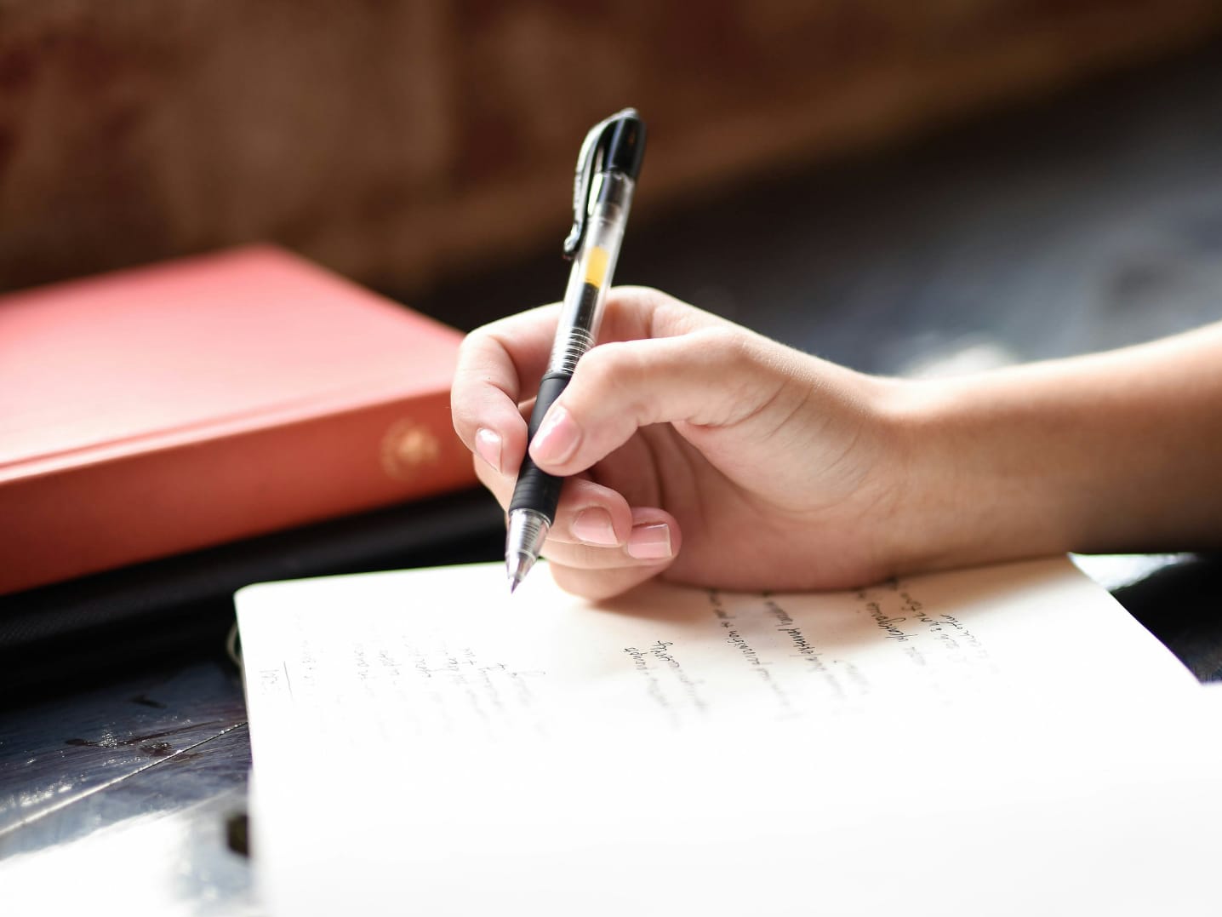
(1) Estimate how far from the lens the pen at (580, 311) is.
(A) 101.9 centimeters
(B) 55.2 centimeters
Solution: B
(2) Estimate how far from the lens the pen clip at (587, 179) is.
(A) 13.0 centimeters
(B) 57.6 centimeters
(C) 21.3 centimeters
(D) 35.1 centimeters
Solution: B
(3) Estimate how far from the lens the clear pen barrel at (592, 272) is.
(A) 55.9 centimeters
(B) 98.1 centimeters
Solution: A
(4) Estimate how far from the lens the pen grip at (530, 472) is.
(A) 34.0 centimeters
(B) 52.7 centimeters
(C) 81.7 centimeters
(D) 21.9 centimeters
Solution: B
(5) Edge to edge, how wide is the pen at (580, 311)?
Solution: 1.1 centimeters
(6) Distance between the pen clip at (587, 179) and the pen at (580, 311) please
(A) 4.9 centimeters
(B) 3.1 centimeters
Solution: A
